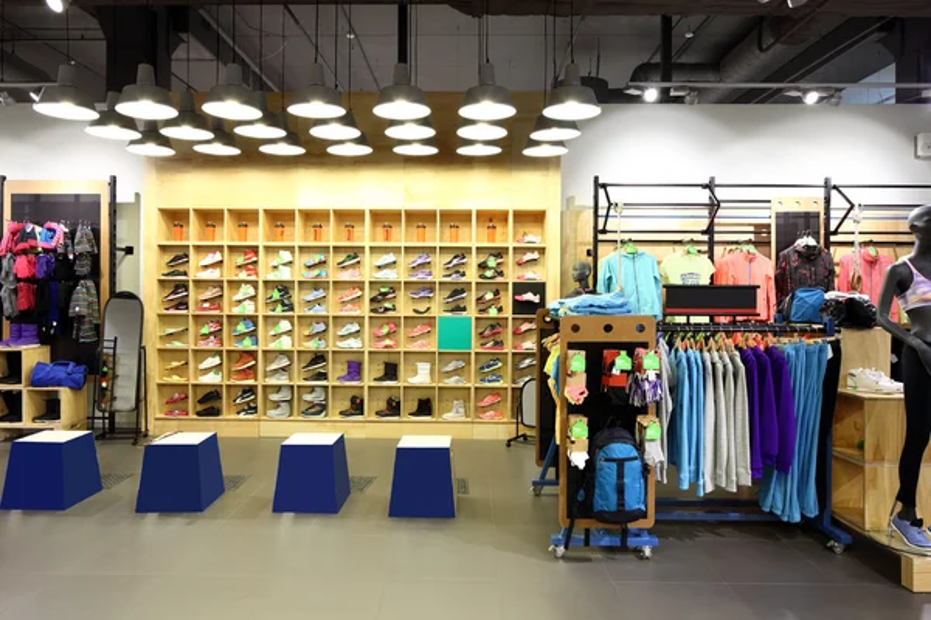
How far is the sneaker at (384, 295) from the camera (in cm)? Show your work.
Opposite edges: (369, 298), (396, 292)
Real size across the line of sight ≈ 31.7 cm
Size in pixels = √((396 − 369)² + (298 − 292)²) = 28 px
Focal length ≈ 600 px
Depth = focal length × real size / size in pixels = 600 × 31.7 / 28 = 679.3 cm
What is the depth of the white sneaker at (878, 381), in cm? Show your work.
Opposite edges: (846, 379), (903, 384)
Real size across the line of sight ≈ 33.5 cm
Size in pixels = √((903 − 846)² + (384 − 379)²) = 57 px
Depth = focal length × real size / size in pixels = 600 × 33.5 / 57 = 352.6 cm
